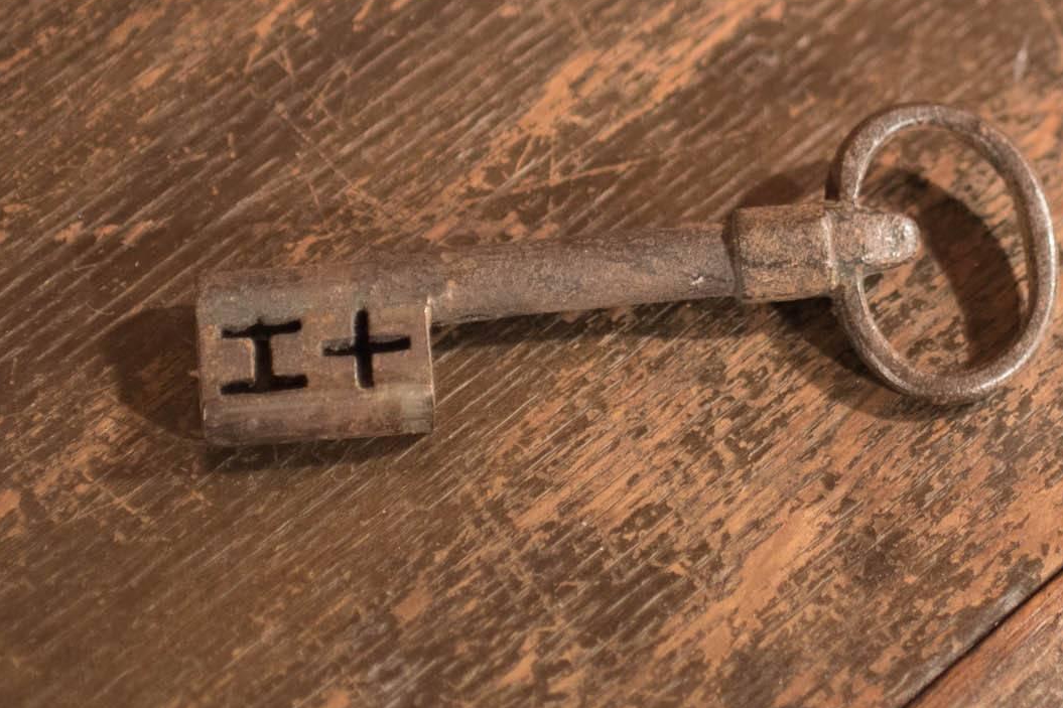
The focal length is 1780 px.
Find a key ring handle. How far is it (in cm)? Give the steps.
Position in the image: (1029, 236)
Edge pixels: (936, 104), (958, 404)
Size in the image = √((958 − 936)² + (404 − 104)²) = 301 px
Physical size ≈ 3.7 cm
Depth = focal length × physical size ÷ size in the image = 1780 × 3.7 ÷ 301 = 21.9 cm
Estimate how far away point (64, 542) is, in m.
0.216
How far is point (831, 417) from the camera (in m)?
0.224
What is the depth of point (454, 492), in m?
0.220
